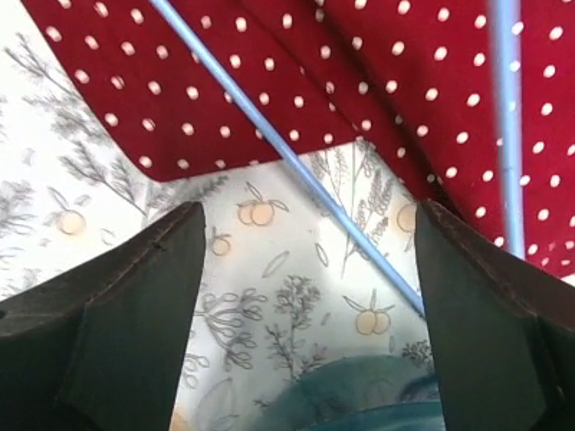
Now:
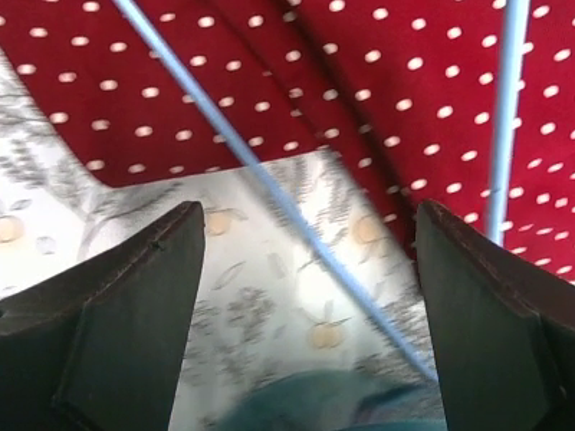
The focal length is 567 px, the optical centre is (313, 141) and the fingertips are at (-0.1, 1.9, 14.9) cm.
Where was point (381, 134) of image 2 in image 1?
[412, 124]
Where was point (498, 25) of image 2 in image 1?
[525, 11]
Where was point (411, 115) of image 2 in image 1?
[440, 105]
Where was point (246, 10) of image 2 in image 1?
[277, 11]
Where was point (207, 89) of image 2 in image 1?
[245, 87]
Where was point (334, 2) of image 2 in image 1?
out of view
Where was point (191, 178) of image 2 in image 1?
[235, 172]
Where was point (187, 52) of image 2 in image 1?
[225, 53]
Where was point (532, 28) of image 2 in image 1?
[561, 12]
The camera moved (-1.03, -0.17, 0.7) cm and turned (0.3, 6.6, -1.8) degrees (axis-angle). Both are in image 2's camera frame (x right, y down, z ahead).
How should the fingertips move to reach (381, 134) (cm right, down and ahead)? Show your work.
Match in image 1: (412, 124)
Lens distortion: small
Corrected for the turn = (412, 124) rotated by (-0.3, -6.6, 1.8) degrees = (346, 129)
Shift in x = 346 − 381 = -35 px
Pixels from centre = 346 − 313 = 33 px
Depth = (focal length × move right − pixels from centre × move ahead) / shift = (567 × (-1.03) − 33 × 0.7) / (-35) = (-584.01 − 23.1) / (-35) = -607.11 / (-35) = 17.3 cm
Right of the camera = (x − centre x) × depth / focal length = (381 − 313) × 17.3 / 567 = 2.1 cm
Down from the camera = (y − centre y) × depth / focal length = (134 − 141) × 17.3 / 567 = -0.2 cm
From the fingertips = (right, down, depth) − fingertips = (2.1, -0.2, 17.3) − (-0.1, 1.9, 14.9) = (2.2, -2.1, 2.4) cm
Would the fingertips close on that exact spot? no
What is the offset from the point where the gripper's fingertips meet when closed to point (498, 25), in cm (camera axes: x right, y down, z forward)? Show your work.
Match in image 1: (525, 11)
Lens distortion: small
Corrected for the turn = (525, 11) rotated by (-0.3, -6.6, 1.8) degrees = (457, 24)
Shift in x = 457 − 498 = -41 px
Pixels from centre = 457 − 313 = 144 px
Depth = (focal length × move right − pixels from centre × move ahead) / shift = (567 × (-1.03) − 144 × 0.7) / (-41) = (-584.01 − 100.8) / (-41) = -684.81 / (-41) = 16.7 cm
Right of the camera = (x − centre x) × depth / focal length = (498 − 313) × 16.7 / 567 = 5.4 cm
Down from the camera = (y − centre y) × depth / focal length = (25 − 141) × 16.7 / 567 = -3.4 cm
From the fingertips = (right, down, depth) − fingertips = (5.4, -3.4, 16.7) − (-0.1, 1.9, 14.9) = (5.5, -5.3, 1.8) cm
Would the fingertips close on that exact spot? no
